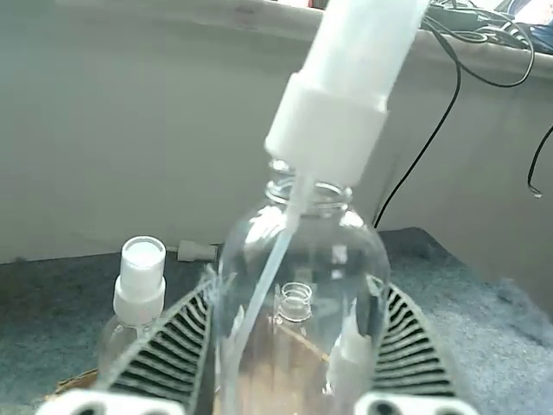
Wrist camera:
What is the distance between the camera and the point at (496, 213)?

63.4 centimeters

Based on this photo, what's the distance between the point at (493, 153) and the point at (496, 213)?

12.0 centimeters

what's the real distance the point at (448, 75) to the point at (479, 161)

15.4 centimeters

please estimate depth for the point at (135, 150)

37.9 centimeters

How far off is the point at (85, 302) from the point at (135, 150)?

14.5 centimeters

How far does the camera sit from the point at (448, 75)?

46.9 centimeters

The point at (479, 161) is how far from the camera?

56.1 centimeters

how much behind the point at (85, 302) is the point at (187, 144)

5.7 centimeters

